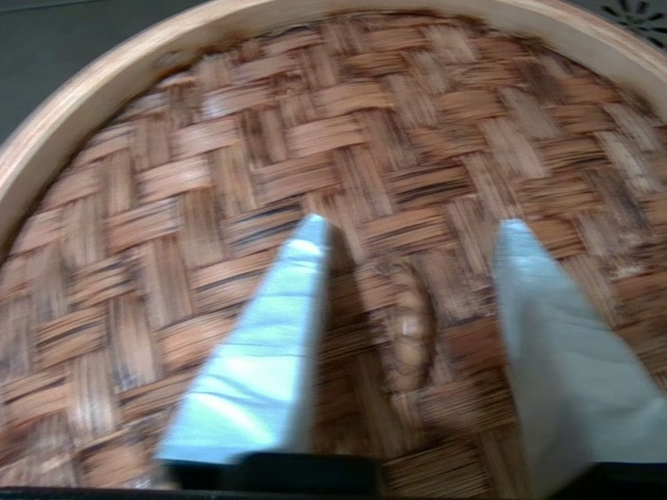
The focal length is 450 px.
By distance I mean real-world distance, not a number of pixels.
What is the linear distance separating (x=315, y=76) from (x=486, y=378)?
0.406 feet

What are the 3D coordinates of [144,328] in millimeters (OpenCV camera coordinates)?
(-55, 23, 138)

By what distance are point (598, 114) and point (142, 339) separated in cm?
16.8

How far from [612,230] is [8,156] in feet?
0.661

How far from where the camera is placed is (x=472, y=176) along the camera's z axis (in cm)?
14.5

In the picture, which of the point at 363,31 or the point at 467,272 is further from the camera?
the point at 363,31

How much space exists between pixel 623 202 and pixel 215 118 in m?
0.143

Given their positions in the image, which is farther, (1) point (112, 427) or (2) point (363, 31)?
(2) point (363, 31)

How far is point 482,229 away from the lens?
0.137 m

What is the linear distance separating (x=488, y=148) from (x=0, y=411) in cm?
17.1

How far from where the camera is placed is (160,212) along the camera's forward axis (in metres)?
0.153

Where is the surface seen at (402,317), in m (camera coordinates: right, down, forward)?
(0.020, 0.019, 0.126)

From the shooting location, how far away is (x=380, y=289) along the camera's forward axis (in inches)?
5.15

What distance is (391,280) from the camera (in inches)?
5.18

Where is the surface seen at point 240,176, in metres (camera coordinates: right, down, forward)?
(-0.030, -0.025, 0.155)

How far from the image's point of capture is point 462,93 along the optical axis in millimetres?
161

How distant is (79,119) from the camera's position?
6.80 inches

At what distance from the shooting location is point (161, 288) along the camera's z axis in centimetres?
14.2

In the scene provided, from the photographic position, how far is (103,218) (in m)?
0.158

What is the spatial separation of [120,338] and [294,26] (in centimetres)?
13.9

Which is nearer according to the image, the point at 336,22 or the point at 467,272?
the point at 467,272
